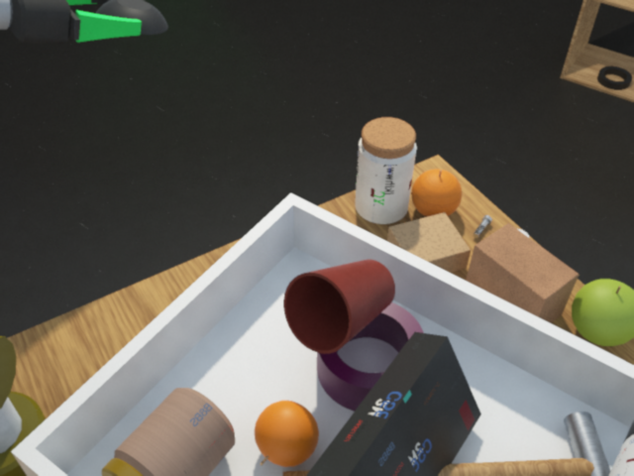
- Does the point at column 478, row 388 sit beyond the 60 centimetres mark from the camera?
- yes
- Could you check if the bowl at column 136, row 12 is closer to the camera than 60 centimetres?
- no
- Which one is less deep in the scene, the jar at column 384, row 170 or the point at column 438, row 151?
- the jar at column 384, row 170
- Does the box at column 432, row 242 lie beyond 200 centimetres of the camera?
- no
